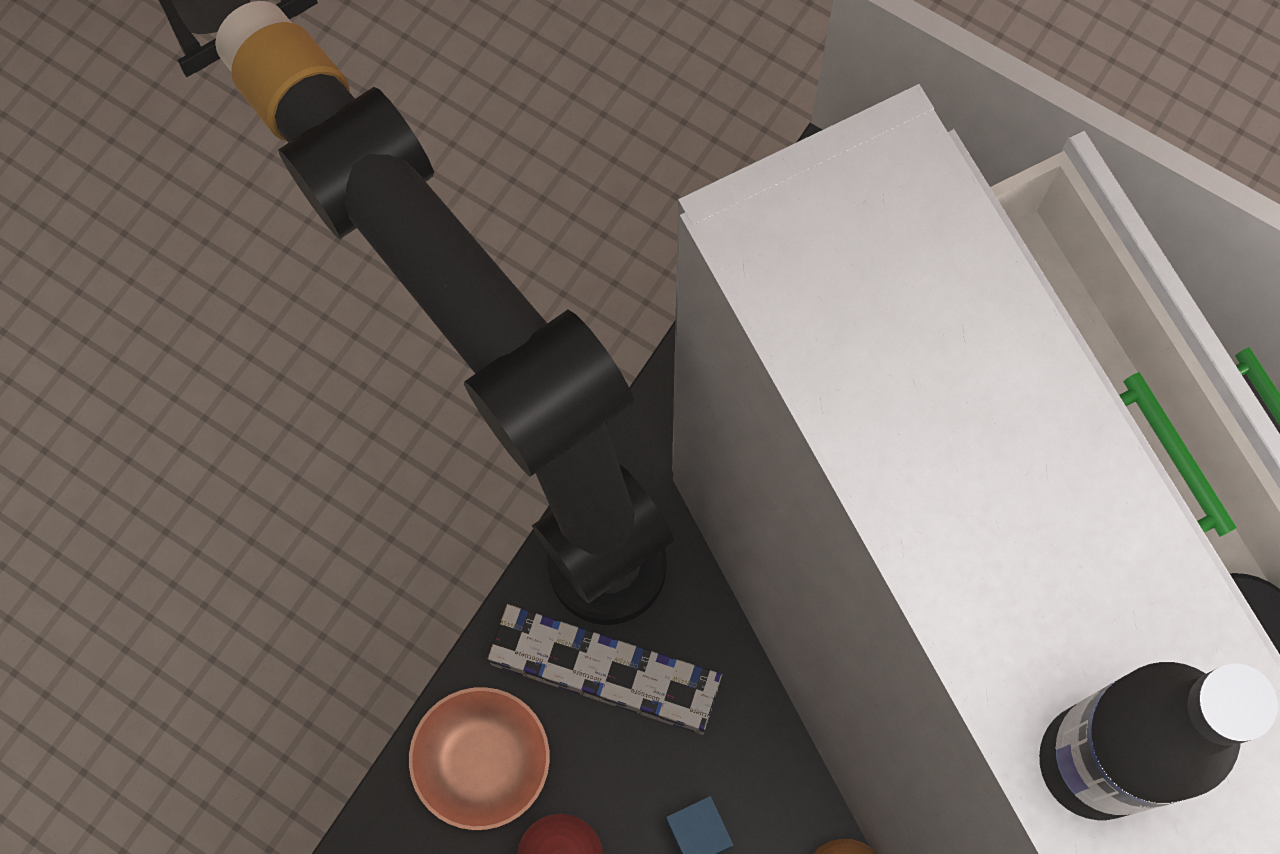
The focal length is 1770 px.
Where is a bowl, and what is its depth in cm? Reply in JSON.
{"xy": [479, 758], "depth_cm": 149.6}
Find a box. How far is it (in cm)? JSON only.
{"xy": [605, 669], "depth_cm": 148.2}
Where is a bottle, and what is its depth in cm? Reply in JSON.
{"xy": [1154, 738], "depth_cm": 74.2}
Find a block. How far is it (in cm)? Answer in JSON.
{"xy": [699, 829], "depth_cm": 143.4}
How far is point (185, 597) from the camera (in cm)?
226.1
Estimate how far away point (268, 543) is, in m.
2.280
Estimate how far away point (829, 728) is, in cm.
137.5
